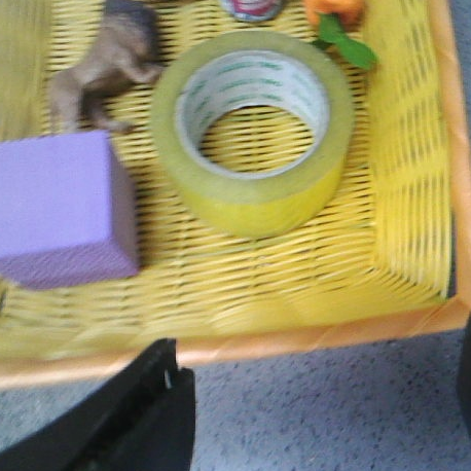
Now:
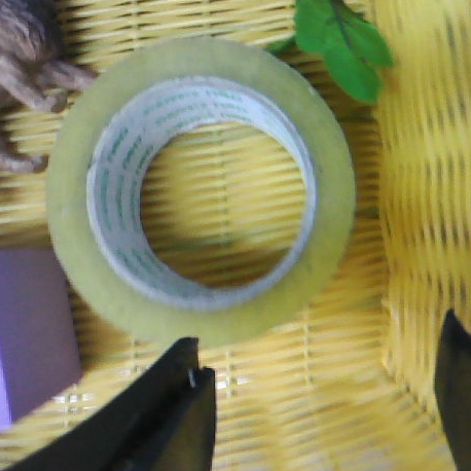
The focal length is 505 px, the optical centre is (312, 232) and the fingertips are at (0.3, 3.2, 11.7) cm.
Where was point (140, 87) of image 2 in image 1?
[218, 54]
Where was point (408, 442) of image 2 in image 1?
[394, 302]
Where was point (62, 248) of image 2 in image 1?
[156, 140]
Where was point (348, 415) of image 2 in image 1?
[344, 291]
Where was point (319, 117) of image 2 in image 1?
[331, 73]
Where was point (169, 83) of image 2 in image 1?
[236, 53]
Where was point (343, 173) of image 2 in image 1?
[346, 104]
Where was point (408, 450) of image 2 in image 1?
[394, 307]
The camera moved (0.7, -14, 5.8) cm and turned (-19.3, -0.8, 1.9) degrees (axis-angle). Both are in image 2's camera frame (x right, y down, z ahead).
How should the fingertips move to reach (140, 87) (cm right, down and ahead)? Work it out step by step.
In image 1: (218, 54)
Lens distortion: small
Corrected for the turn = (218, 54) rotated by (19.3, 0.8, -1.9) degrees = (196, -168)
Disparity in y = -168 − 87 = -255 px
Pixels from centre = -168 − 232 = -400 px
Depth = (focal length × move down − pixels from centre × move ahead) ÷ disparity = (505 × (-14) − (-400) × 5.8) ÷ (-255) = (-7070 − (-2320)) ÷ (-255) = -4750 ÷ (-255) = 18.6 cm
Right of the camera = (x − centre x) × depth ÷ focal length = (140 − 312) × 18.6 ÷ 505 = -6.3 cm
Down from the camera = (y − centre y) × depth ÷ focal length = (87 − 232) × 18.6 ÷ 505 = -5.3 cm
Offset = (right, down, depth) − fingertips = (-6.3, -5.3, 18.6) − (0.3, 3.2, 11.7) = (-6.6, -8.5, 6.9) cm
Between the fingers? no
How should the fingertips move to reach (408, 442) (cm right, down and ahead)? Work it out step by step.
In image 1: (394, 302)
Lens distortion: small
Corrected for the turn = (394, 302) rotated by (19.3, 0.8, -1.9) degrees = (402, 127)
Disparity in y = 127 − 442 = -315 px
Pixels from centre = 127 − 232 = -105 px
Depth = (focal length × move down − pixels from centre × move ahead) ÷ disparity = (505 × (-14) − (-105) × 5.8) ÷ (-315) = (-7070 − (-609)) ÷ (-315) = -6461 ÷ (-315) = 20.5 cm
Right of the camera = (x − centre x) × depth ÷ focal length = (408 − 312) × 20.5 ÷ 505 = 3.9 cm
Down from the camera = (y − centre y) × depth ÷ focal length = (442 − 232) × 20.5 ÷ 505 = 8.5 cm
Offset = (right, down, depth) − fingertips = (3.9, 8.5, 20.5) − (0.3, 3.2, 11.7) = (3.6, 5.3, 8.8) cm
Between the fingers? no
